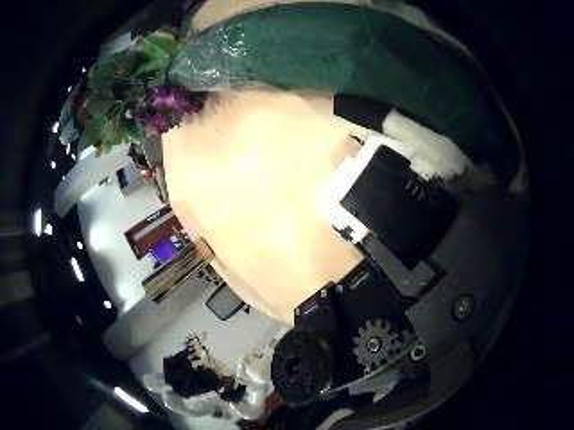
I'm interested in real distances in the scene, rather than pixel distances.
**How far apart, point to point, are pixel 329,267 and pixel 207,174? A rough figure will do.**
0.21 m

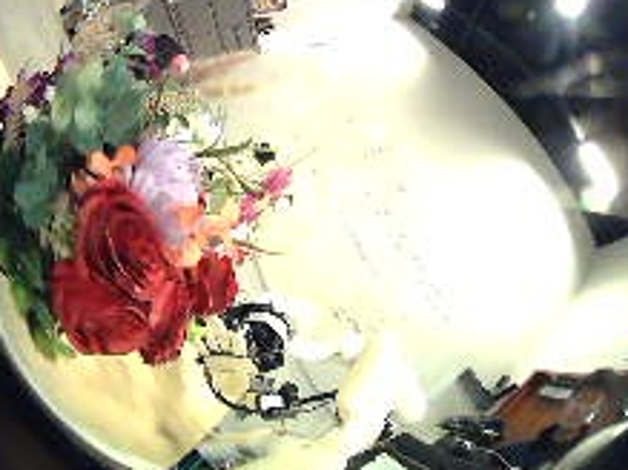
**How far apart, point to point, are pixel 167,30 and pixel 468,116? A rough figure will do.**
3.02 m

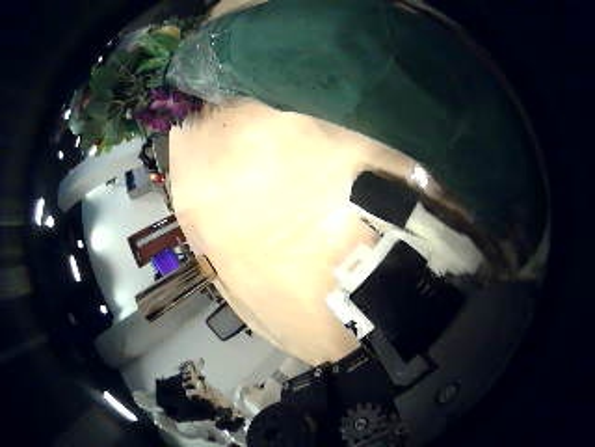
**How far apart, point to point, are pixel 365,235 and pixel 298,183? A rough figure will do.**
0.05 m

